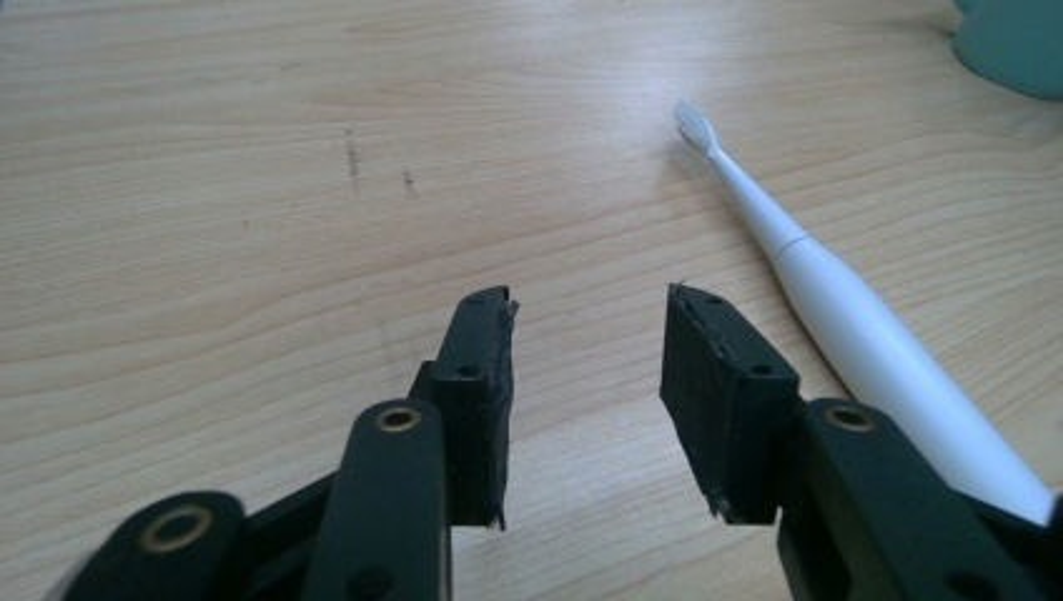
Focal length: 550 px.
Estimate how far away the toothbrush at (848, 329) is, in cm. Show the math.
Physical span ≈ 2.5 cm
Opposite edges: (822, 352), (881, 301)
Apparent span = √((881 - 822)² + (352 - 301)²) = 78 px
Depth = focal length × physical span / apparent span = 550 × 2.5 / 78 = 17.6 cm
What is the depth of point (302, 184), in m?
0.217
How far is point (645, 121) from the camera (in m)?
0.252
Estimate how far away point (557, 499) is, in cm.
15.6
